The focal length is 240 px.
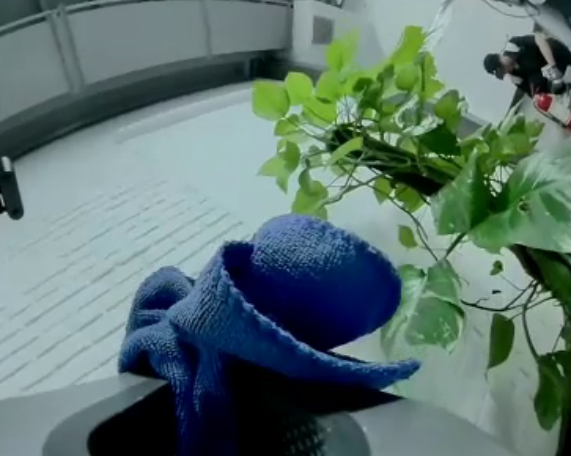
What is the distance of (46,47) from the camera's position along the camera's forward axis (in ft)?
1.359

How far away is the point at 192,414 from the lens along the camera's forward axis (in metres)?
0.071

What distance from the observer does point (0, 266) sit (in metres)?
0.242

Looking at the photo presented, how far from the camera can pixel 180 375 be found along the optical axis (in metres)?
0.072

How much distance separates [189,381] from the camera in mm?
73

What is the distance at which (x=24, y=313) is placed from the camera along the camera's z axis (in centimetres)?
21.4

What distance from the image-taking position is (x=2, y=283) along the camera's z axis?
22.5 cm

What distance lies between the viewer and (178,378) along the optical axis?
0.071 metres

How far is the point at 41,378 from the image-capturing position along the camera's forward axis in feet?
0.560
